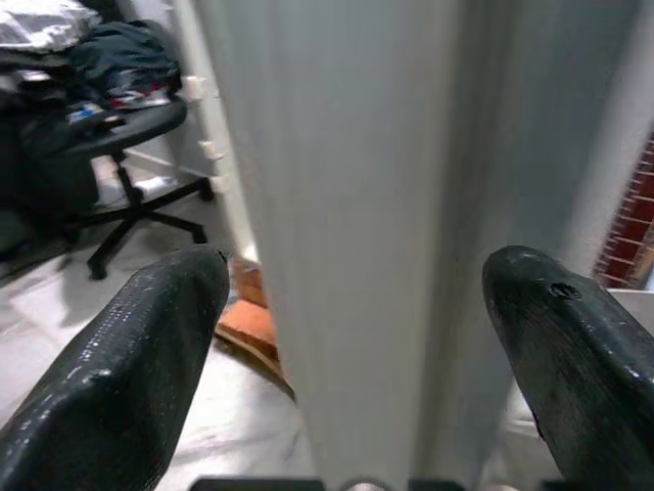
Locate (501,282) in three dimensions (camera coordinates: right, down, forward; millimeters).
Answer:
(37, 8, 92)

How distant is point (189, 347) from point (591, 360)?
69 millimetres

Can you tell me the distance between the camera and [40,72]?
3.305ft

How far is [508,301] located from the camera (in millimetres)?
89

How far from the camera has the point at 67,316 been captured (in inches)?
46.28

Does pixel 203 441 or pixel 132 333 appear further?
pixel 203 441

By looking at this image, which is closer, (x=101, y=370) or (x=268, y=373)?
(x=101, y=370)

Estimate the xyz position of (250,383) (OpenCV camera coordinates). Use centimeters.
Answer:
(-18.9, 32.2, 97.0)

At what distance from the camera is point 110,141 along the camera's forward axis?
106.8 cm

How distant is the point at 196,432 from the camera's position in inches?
35.19

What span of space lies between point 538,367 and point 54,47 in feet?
4.451

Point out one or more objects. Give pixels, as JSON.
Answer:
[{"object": "door", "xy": [346, 204]}]

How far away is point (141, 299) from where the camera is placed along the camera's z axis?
0.070m

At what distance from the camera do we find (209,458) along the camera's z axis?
0.851 meters

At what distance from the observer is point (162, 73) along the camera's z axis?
1154 millimetres

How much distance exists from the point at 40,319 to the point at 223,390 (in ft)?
2.059

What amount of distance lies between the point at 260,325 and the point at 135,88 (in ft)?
2.415

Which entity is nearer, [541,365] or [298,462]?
[541,365]
